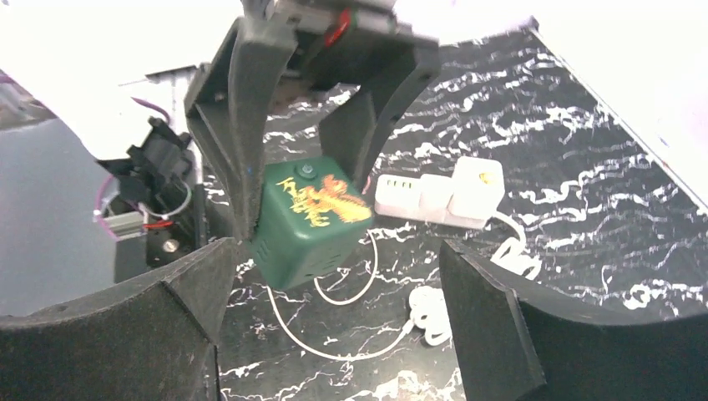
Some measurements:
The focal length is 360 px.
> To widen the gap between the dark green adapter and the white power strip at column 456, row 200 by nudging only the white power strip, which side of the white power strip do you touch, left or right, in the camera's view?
Left.
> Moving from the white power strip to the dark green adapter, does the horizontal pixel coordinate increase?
No.
